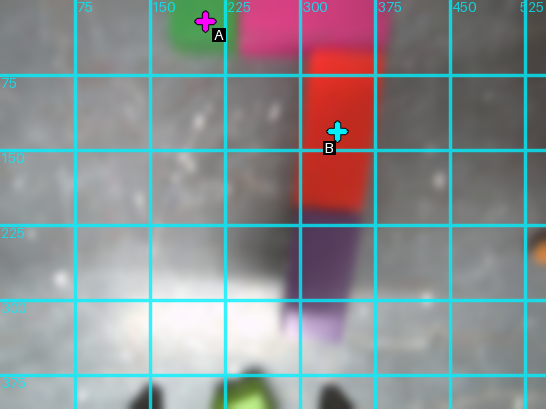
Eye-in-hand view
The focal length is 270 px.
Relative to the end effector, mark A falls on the left.
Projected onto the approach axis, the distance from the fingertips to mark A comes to 3.0 inches.
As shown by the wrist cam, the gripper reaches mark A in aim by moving up.
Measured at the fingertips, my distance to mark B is 4.1 inches.
